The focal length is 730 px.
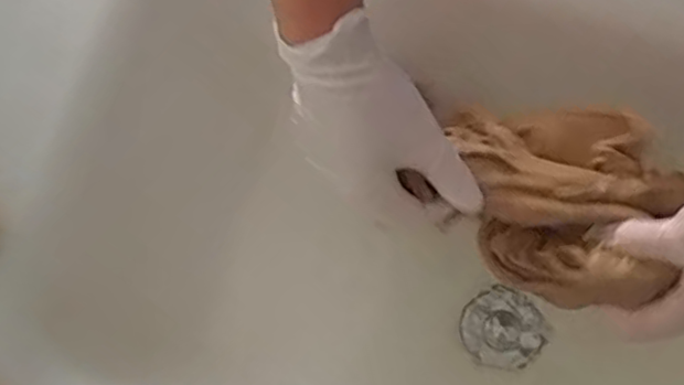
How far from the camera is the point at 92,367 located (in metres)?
0.46

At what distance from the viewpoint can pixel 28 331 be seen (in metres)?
0.44

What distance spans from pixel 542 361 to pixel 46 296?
0.34 metres

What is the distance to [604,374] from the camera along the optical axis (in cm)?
51.7

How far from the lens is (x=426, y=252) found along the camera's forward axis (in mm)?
585

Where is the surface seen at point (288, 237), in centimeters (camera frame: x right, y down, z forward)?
(-4.0, 3.4, 55.9)

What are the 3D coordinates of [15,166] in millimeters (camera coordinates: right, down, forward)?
(-194, -16, 446)

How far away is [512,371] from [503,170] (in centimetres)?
18.9

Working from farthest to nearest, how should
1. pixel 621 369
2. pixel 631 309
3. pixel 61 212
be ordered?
1. pixel 621 369
2. pixel 61 212
3. pixel 631 309

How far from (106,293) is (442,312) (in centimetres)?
25.0

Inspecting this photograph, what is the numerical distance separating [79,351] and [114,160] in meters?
0.12

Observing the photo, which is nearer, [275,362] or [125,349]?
[125,349]

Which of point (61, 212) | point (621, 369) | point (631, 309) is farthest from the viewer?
point (621, 369)

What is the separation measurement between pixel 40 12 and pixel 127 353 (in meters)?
0.22

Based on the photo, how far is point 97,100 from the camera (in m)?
0.47

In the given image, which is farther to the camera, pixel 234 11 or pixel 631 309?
pixel 234 11

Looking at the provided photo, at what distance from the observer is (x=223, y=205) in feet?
1.76

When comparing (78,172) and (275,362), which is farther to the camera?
(275,362)

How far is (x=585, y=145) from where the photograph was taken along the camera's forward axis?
444mm

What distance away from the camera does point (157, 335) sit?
1.628 feet

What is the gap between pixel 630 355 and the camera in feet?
1.69

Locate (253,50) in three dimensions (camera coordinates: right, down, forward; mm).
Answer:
(-63, -102, 522)
